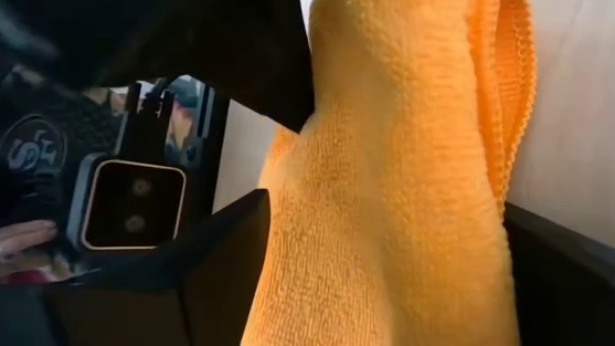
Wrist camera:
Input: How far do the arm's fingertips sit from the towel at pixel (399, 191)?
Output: Close to 30 mm.
